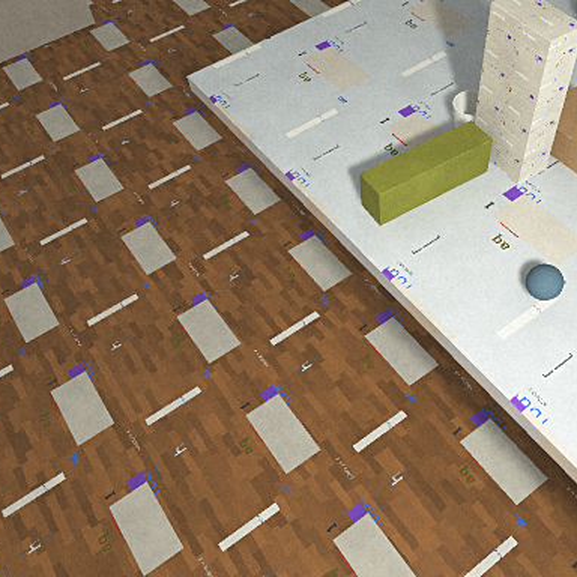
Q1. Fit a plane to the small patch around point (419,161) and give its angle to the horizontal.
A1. 0 deg

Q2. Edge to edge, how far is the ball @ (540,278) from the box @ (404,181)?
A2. 17.3 cm

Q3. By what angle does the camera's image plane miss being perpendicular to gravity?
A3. 36 deg

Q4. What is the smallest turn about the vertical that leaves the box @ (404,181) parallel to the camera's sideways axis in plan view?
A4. 28 deg

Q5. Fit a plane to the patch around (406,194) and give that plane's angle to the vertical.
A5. 0 deg

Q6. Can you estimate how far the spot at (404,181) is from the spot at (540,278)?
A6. 20.5 cm

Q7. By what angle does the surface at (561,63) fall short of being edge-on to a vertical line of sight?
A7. 0 deg

